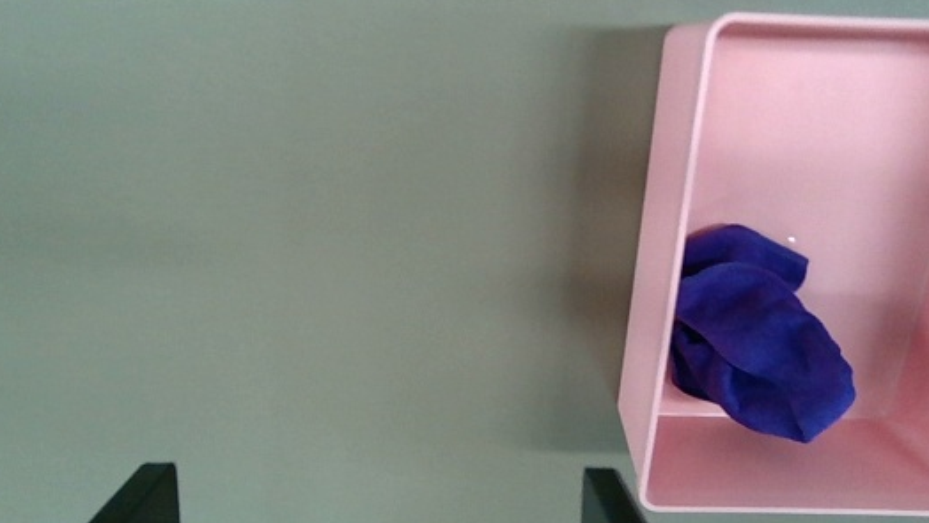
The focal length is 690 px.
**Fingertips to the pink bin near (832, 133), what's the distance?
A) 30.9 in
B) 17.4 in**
B) 17.4 in

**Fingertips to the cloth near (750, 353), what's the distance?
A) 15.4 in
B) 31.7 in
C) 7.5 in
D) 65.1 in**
A) 15.4 in

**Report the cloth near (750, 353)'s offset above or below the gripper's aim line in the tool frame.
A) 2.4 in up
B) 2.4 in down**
B) 2.4 in down

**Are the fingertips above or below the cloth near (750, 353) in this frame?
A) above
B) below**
B) below

